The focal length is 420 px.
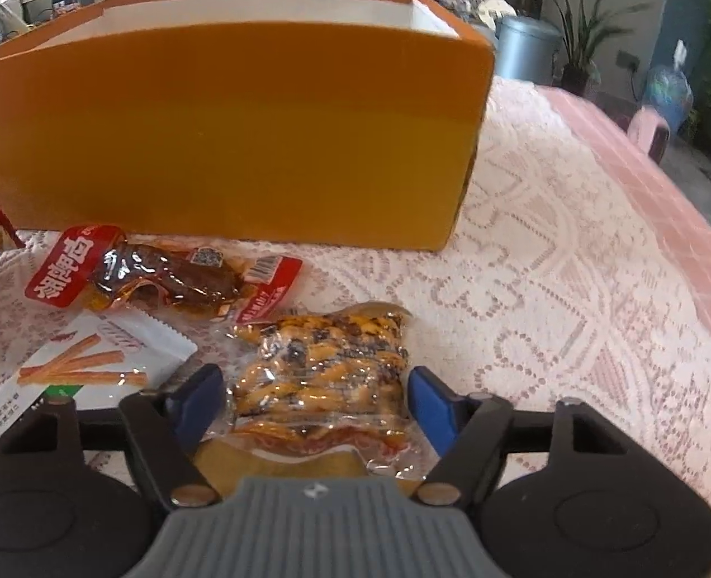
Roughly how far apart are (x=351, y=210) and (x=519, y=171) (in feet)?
0.576

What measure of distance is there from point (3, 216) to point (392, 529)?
247mm

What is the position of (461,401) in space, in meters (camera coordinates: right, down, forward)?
(0.027, 0.028, 0.100)

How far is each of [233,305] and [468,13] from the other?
175.5 centimetres

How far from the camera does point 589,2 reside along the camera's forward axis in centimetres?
141.9

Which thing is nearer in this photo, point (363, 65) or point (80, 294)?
point (363, 65)

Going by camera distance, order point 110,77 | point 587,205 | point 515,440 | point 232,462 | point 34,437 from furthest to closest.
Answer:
point 587,205 > point 110,77 > point 232,462 > point 515,440 > point 34,437

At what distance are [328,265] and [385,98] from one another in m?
0.088

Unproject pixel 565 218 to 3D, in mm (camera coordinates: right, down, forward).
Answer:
(150, -49, 269)

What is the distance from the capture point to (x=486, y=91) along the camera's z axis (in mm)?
159

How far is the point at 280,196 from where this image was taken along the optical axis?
19.7cm

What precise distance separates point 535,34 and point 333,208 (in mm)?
1491

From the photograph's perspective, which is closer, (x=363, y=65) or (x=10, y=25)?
(x=363, y=65)

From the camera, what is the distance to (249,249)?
0.215 meters

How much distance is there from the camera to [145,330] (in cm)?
16.3

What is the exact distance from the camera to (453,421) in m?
0.098

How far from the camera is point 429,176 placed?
0.621 feet

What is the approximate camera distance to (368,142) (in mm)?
176

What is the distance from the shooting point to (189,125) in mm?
165

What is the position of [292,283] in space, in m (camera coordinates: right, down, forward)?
(-0.029, -0.002, 0.192)

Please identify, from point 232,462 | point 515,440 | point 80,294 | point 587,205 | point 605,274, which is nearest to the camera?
point 515,440

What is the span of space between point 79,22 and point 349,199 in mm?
291

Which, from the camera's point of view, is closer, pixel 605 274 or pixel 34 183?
pixel 34 183
